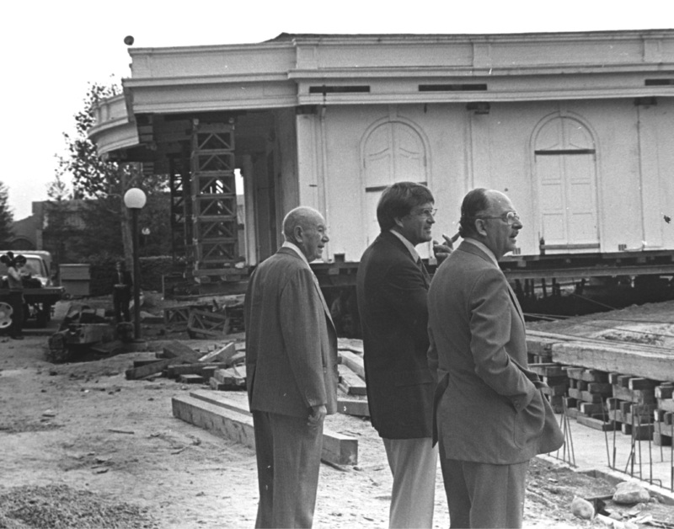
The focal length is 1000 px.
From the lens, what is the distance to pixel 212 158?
21.6 metres

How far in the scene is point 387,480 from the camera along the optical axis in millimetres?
7996

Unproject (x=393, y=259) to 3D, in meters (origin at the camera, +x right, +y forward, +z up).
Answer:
(0.31, 5.51, 0.03)

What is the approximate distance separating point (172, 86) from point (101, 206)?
91.5 feet

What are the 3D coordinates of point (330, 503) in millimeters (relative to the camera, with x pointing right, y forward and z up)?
(-44, 7016, -1675)

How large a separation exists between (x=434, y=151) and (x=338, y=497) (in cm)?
1523

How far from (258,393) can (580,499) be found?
2821mm

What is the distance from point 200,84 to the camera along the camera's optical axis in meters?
21.0

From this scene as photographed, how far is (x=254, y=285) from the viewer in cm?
568

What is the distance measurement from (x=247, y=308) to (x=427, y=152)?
1605cm

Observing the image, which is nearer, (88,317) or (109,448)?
(109,448)

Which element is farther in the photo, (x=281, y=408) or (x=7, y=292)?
(x=7, y=292)

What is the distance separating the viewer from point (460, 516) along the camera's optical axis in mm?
4602

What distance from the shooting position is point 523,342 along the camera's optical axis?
446 cm

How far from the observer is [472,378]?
441 centimetres

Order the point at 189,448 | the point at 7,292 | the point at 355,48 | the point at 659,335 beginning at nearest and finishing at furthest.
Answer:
the point at 189,448, the point at 659,335, the point at 355,48, the point at 7,292

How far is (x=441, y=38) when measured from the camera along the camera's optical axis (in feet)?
70.0

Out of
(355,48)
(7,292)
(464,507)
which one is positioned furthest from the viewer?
(7,292)

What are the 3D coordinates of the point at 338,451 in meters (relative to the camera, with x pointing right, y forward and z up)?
(0.01, 8.18, -1.53)

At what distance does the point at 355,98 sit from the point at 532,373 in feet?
55.9

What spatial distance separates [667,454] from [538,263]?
1287cm

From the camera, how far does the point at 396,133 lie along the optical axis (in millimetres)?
21641

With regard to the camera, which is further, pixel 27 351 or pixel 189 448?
pixel 27 351
